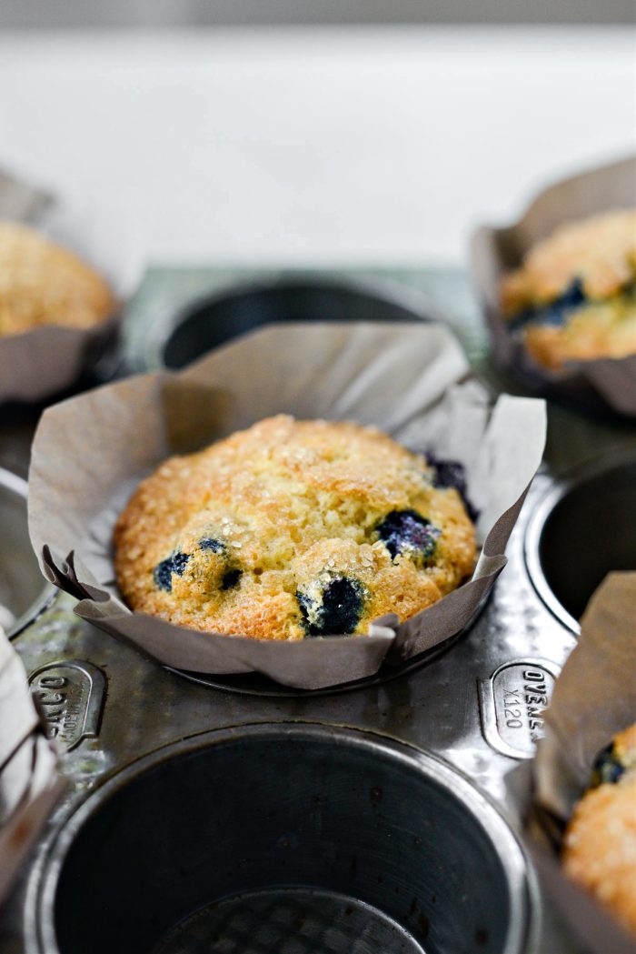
the crumpled parchment liner at x=238, y=399 measured length (mm):
103
the crumpled parchment liner at x=238, y=399 or the empty muffin cup at x=275, y=309 farther away:
empty muffin cup
length of the blueberry muffin at x=292, y=532 (mm):
66
